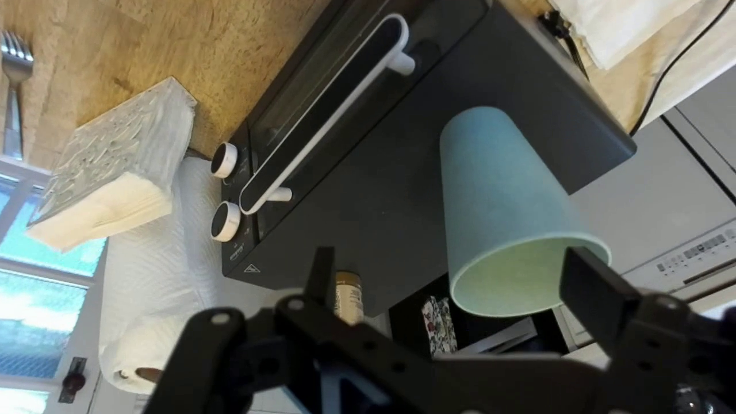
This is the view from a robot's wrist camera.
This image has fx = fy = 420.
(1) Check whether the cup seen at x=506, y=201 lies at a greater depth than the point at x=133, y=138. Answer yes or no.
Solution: no
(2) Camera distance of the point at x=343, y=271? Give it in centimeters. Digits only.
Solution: 45.4
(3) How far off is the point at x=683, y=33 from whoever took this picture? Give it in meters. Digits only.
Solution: 0.509
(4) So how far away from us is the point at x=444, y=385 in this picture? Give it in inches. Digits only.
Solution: 3.0
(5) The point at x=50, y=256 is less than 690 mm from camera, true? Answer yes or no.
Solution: no
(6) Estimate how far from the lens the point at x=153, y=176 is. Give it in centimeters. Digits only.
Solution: 38.4
